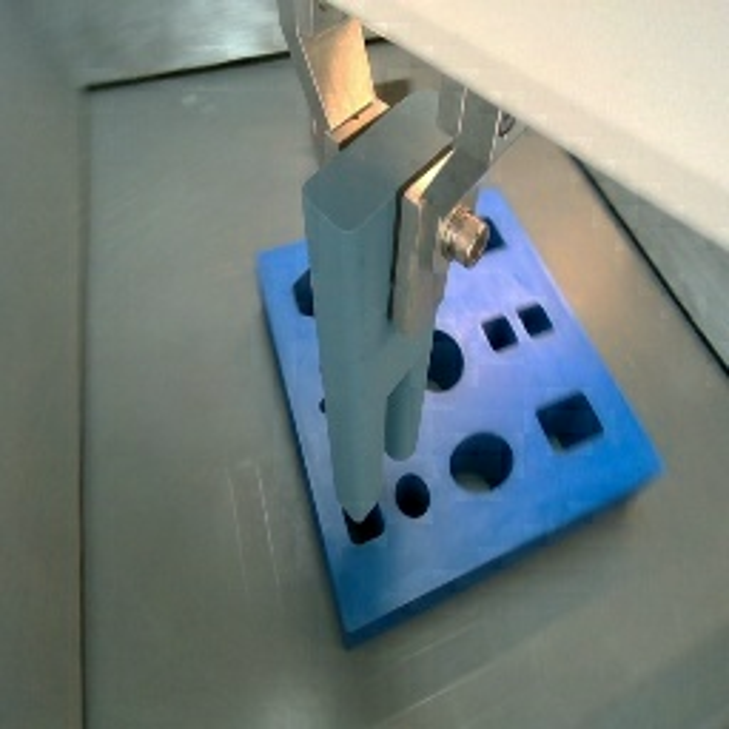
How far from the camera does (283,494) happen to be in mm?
326

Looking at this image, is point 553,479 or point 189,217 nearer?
point 553,479

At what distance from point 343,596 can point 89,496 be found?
19.8cm

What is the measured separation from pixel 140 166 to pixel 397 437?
1.304 feet

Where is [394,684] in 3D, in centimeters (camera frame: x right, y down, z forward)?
(2.4, 14.9, 27.7)

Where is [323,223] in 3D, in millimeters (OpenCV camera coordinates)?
(-8, -28, 116)

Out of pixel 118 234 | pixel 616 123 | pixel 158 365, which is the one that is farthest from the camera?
pixel 118 234

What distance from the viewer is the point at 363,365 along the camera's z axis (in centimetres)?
14.8

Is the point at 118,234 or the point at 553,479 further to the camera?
the point at 118,234

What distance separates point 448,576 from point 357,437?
121 millimetres

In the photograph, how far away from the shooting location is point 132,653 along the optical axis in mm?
277

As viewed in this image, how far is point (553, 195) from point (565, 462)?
0.28m

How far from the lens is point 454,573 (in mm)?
260

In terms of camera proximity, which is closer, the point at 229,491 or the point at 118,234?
the point at 229,491

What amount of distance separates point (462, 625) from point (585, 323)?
242 millimetres

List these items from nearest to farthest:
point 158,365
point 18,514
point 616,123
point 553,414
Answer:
point 616,123, point 18,514, point 553,414, point 158,365

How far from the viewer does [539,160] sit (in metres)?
0.51

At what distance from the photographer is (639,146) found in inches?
2.47

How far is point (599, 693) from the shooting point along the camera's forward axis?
0.919 ft

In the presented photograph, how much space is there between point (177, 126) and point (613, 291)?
0.48 metres

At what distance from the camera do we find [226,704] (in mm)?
268

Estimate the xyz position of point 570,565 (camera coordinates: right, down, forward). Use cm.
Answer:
(15.2, 10.5, 31.4)

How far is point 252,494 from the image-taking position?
32.5cm
